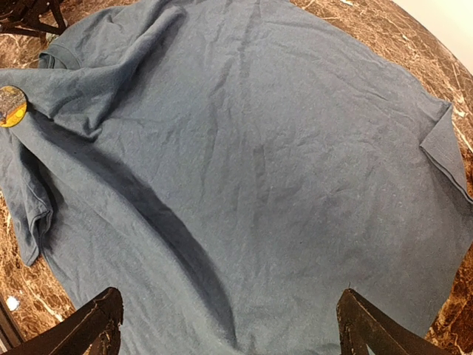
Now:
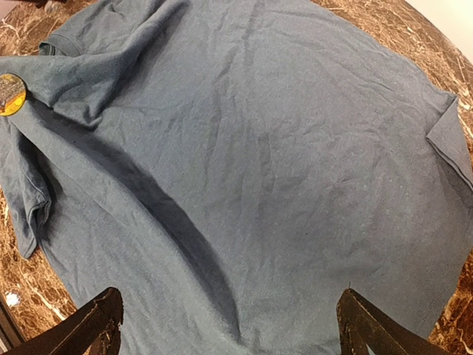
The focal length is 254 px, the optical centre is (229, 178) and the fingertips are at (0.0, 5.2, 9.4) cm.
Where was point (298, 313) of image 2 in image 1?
[293, 319]
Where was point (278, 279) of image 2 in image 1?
[272, 287]
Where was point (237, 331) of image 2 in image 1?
[233, 337]
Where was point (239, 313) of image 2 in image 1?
[235, 319]
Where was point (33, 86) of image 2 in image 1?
[34, 98]
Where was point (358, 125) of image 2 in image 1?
[351, 135]
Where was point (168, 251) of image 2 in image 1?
[167, 260]
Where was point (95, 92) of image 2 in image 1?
[95, 104]
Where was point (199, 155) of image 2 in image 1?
[196, 167]
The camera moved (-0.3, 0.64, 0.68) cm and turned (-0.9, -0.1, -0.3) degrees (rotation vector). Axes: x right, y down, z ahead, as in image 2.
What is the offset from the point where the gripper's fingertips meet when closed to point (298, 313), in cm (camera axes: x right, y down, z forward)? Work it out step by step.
Same point in image 1: (293, 319)
Lens distortion: too large to triangulate
Estimated depth ≈ 18.0 cm
Right of the camera ≈ 5.6 cm
Down from the camera ≈ 10.9 cm
From the fingertips = (right, down, depth) − fingertips = (5.6, 10.9, 18.0) − (0.0, 5.2, 9.4) = (5.6, 5.7, 8.6) cm
Between the fingers? no
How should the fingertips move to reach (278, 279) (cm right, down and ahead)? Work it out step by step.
Same point in image 1: (272, 287)
Lens distortion: small
With the camera's turn undone = (272, 287) rotated by (0.9, 0.1, 0.3) degrees = (272, 283)
Disparity in x = 272 − 278 = -6 px, too small to triangulate
Estimated depth ≈ 19.3 cm
Right of the camera ≈ 4.0 cm
Down from the camera ≈ 8.3 cm
From the fingertips = (right, down, depth) − fingertips = (4.0, 8.3, 19.3) − (0.0, 5.2, 9.4) = (4.0, 3.1, 9.9) cm
Between the fingers? no
